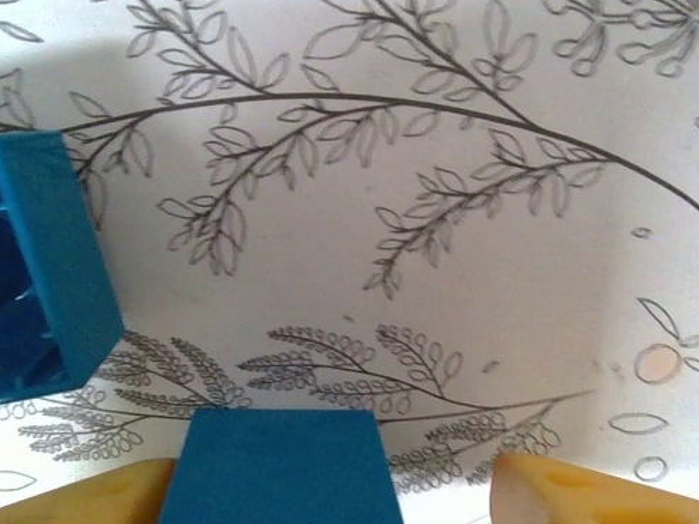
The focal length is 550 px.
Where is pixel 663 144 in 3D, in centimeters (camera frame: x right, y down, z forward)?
(5.1, -1.9, 9.1)

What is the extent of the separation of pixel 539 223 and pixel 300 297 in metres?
0.041

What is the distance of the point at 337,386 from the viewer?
0.315 feet

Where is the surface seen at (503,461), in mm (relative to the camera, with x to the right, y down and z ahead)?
(25, 32, 89)

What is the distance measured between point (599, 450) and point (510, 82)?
70mm

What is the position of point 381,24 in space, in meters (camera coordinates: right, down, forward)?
(0.005, -0.035, 0.082)

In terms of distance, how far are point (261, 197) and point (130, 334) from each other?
1.25 inches

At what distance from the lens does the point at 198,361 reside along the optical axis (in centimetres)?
9.2

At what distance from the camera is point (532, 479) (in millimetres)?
79

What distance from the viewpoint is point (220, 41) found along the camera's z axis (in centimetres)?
8.0

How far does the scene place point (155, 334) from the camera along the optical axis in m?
0.090

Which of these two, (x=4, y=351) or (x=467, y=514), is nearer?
(x=4, y=351)

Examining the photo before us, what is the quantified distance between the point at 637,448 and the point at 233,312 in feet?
0.266

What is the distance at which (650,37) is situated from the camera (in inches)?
3.40

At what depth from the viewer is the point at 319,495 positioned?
0.244ft

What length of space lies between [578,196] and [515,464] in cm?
4.4

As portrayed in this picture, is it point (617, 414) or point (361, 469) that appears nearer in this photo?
point (361, 469)

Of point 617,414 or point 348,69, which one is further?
point 617,414

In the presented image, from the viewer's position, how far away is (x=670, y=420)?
10.5 cm

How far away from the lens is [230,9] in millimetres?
79
